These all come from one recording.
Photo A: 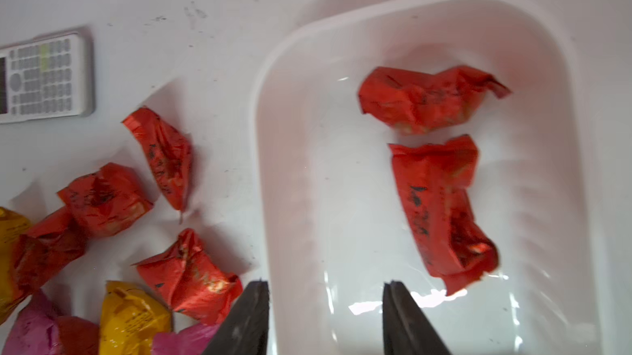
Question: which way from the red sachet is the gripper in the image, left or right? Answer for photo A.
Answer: Left.

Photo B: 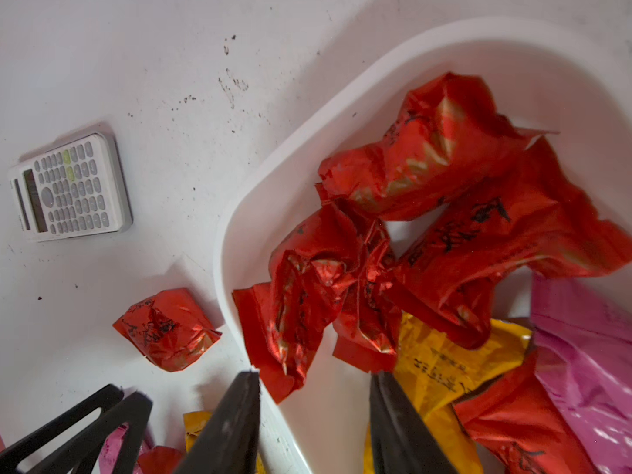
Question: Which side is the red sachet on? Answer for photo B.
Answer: Right.

